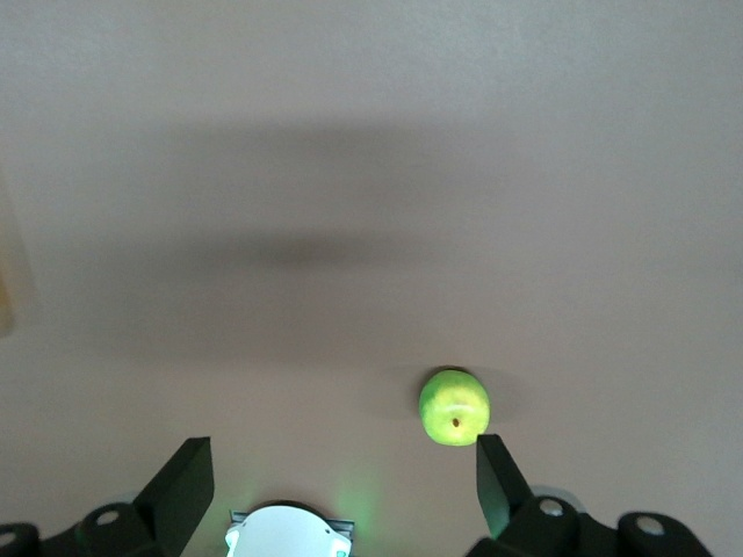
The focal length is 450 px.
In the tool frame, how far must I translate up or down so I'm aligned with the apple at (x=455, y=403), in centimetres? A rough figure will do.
down by 11 centimetres
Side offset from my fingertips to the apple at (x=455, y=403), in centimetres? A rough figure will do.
right by 10 centimetres
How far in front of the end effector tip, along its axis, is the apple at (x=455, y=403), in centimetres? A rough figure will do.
about 31 centimetres
